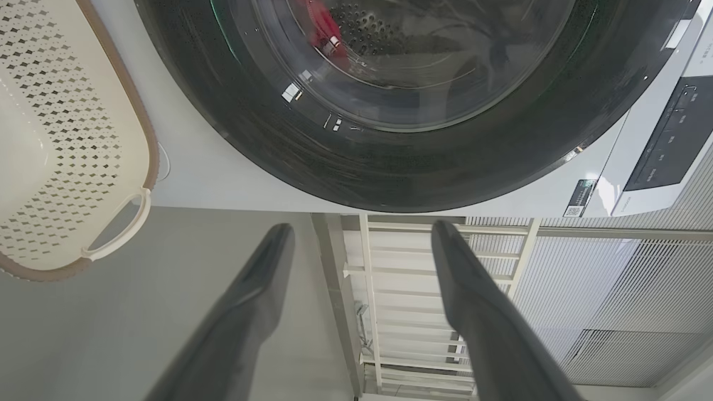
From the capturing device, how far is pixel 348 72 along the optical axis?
18.12 inches

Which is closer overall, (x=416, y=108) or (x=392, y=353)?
(x=416, y=108)

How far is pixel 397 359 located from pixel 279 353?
5.530 ft

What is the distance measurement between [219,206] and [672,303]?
237.9 cm

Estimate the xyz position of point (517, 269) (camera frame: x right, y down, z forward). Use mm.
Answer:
(805, 349, 1702)

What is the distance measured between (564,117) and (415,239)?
162.1cm

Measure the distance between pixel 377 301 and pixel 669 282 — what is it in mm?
1596

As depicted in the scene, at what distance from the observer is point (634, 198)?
45.6 cm

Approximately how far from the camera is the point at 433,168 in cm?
41.5

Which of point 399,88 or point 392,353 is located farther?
point 392,353

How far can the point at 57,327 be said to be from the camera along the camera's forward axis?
18.89 inches

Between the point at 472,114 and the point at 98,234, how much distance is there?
44.8cm

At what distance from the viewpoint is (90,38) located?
38.7 cm

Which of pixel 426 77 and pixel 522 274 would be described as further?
pixel 522 274

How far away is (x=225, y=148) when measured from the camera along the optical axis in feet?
1.593

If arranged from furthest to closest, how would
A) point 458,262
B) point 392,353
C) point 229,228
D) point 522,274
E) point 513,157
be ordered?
1. point 392,353
2. point 522,274
3. point 229,228
4. point 513,157
5. point 458,262

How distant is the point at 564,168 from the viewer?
0.439 metres

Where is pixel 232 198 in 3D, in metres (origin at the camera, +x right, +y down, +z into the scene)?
(-0.195, -0.003, 0.547)

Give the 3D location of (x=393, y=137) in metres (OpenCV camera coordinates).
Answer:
(0.044, -0.074, 0.406)

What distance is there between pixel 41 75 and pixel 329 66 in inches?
14.03

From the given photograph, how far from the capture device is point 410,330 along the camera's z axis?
2.447m

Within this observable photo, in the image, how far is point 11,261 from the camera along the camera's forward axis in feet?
0.968

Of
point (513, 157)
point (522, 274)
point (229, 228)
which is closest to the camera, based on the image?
point (513, 157)
